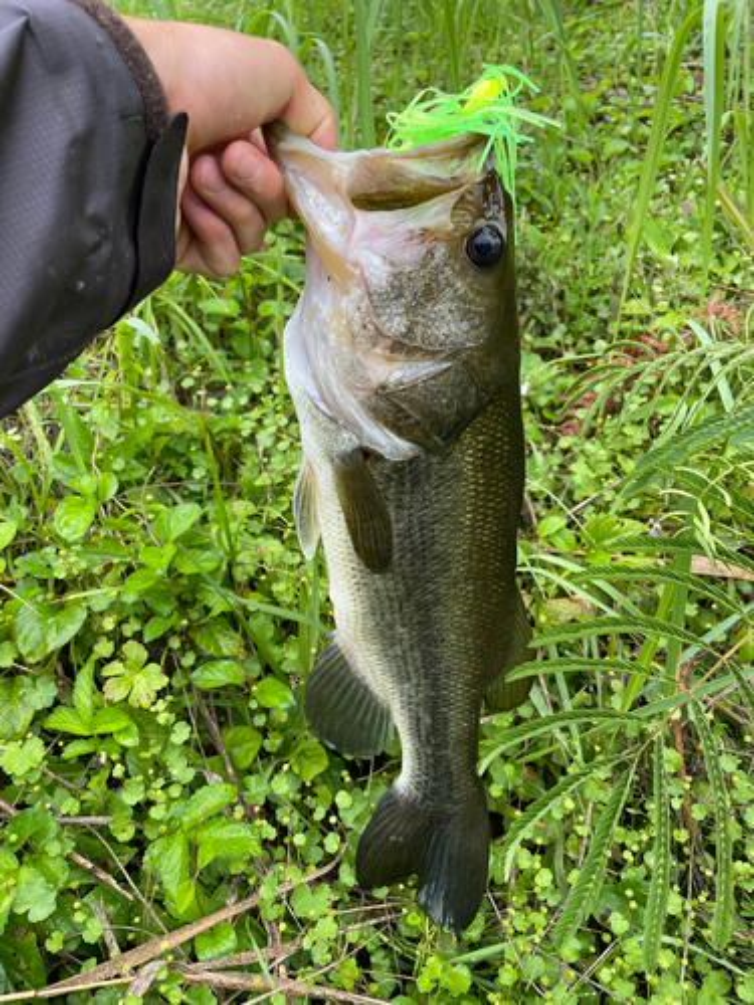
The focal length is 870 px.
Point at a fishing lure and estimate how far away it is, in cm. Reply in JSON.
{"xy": [471, 117], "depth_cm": 32.2}
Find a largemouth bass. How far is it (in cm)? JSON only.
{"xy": [413, 487], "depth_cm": 37.7}
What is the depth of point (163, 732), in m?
0.47
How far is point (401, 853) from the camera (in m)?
0.42
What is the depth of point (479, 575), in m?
0.39
